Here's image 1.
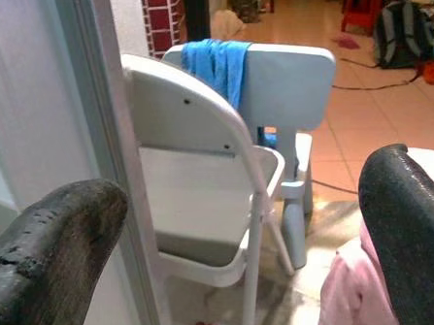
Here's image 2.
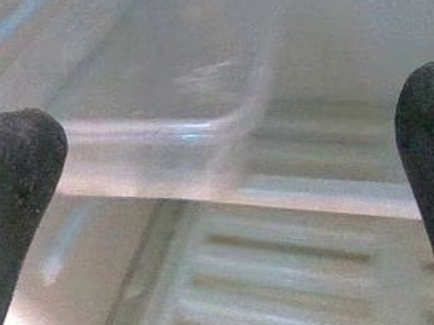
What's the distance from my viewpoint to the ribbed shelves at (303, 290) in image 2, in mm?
361
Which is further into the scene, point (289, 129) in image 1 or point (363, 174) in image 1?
point (289, 129) in image 1
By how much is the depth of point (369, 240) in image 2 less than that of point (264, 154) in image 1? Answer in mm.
485
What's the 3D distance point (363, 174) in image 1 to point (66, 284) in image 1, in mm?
73
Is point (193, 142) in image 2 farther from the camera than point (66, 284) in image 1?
yes
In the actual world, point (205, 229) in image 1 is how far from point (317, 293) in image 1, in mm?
488
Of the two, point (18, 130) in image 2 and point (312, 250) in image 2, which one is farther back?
point (312, 250) in image 2
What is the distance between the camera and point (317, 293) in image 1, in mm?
1005
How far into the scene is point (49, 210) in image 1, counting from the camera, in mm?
72
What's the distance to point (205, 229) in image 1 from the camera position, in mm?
674
